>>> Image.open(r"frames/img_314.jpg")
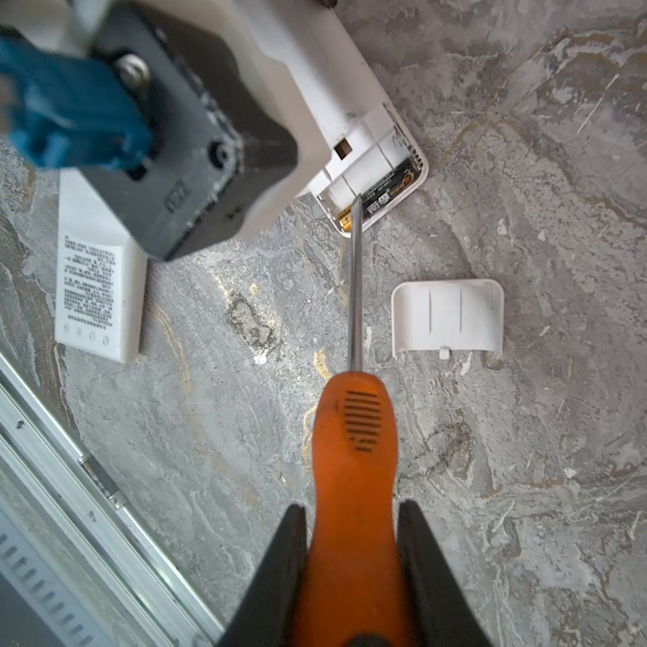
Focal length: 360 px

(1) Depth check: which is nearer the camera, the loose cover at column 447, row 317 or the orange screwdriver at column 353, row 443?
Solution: The orange screwdriver
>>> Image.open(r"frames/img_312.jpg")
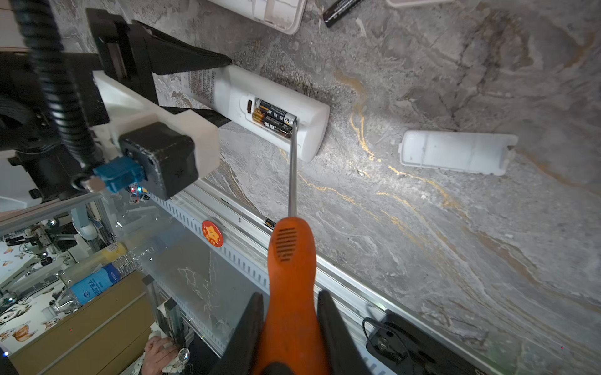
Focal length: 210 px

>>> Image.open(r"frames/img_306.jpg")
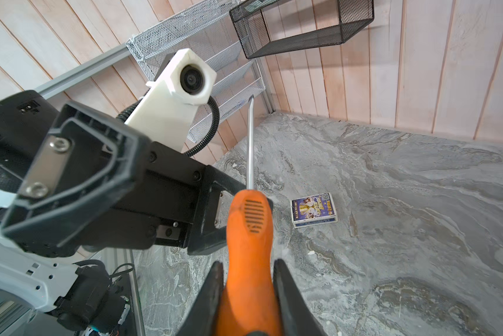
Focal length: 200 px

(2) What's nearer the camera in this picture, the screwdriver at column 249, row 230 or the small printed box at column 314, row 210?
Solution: The screwdriver
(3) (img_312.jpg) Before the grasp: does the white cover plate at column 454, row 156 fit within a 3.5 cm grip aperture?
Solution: Yes
